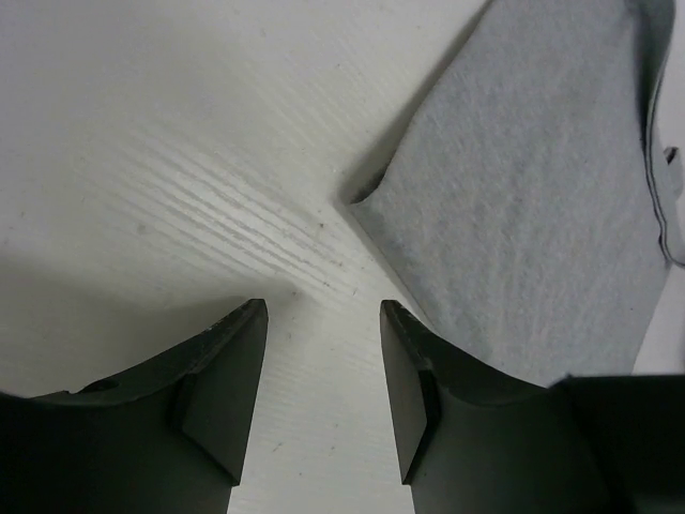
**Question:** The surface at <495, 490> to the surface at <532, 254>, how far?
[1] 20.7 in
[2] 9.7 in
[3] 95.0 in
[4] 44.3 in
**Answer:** 2

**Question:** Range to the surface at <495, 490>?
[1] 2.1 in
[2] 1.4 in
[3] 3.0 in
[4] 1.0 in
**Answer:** 1

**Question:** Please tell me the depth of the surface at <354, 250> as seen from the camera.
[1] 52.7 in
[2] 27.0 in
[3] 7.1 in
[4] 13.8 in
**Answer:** 3

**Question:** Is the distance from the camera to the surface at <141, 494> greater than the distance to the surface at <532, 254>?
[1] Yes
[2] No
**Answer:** 2

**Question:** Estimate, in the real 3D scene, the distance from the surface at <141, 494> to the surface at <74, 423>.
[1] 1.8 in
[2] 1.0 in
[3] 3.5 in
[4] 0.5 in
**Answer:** 2

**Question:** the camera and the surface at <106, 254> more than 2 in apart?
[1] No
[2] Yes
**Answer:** 2

